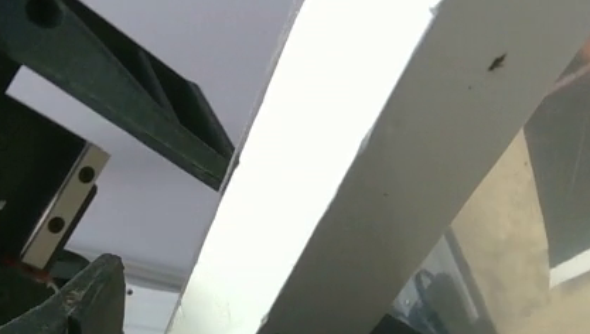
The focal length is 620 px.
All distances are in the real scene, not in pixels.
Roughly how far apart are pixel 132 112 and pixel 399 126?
9.7 centimetres

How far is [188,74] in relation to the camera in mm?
678

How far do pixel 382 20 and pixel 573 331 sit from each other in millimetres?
453

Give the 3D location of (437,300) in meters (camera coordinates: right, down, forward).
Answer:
(0.139, 0.133, 0.625)

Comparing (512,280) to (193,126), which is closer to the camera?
(193,126)

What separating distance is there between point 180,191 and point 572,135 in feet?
1.473

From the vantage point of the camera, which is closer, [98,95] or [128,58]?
[98,95]

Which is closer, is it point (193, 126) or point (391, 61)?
point (391, 61)

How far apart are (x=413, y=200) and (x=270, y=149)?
0.020 meters

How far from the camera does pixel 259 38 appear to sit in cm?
66.5

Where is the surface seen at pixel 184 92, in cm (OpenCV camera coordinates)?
(-3.6, -2.3, 19.4)

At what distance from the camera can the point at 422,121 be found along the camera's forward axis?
0.210 ft

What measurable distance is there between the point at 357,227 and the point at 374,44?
0.80 inches

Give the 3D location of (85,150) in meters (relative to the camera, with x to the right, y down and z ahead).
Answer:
(-0.071, -0.006, 0.201)

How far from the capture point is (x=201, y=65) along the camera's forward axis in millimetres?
675

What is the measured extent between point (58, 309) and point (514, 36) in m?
0.079

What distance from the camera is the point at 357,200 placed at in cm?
6.9

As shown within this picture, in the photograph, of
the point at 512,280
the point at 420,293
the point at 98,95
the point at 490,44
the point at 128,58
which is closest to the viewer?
the point at 490,44

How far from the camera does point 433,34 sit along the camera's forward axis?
5.9 centimetres

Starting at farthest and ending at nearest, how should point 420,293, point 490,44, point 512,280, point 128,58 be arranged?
point 420,293 → point 512,280 → point 128,58 → point 490,44

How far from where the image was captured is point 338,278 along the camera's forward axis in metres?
0.076

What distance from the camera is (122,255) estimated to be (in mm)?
824

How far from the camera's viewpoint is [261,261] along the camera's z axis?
0.258 feet
